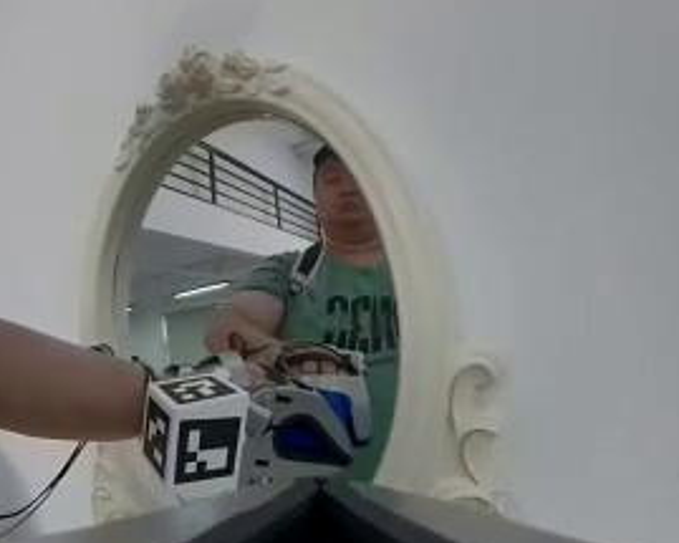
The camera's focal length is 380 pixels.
Tell me how much more distant the point at column 61, row 508 is than the point at column 147, row 415. Give it in cm. Number only. 30.1
Relative to the camera, is the point at column 278, row 420 nearer than the point at column 145, row 185? Yes
How far away from the viewer does the point at column 589, row 74 sit in cm? Number only. 30.7
Where along the depth axis is the point at column 480, row 445, counting from the camera in cm? Number only. 31.5
What is the distance between the camera and the point at column 160, row 380 in cm? Number only. 29.4
What's the as-the-crow-flies distance from the point at column 278, row 420 to the point at column 145, row 185 in cm? Number only. 41.5
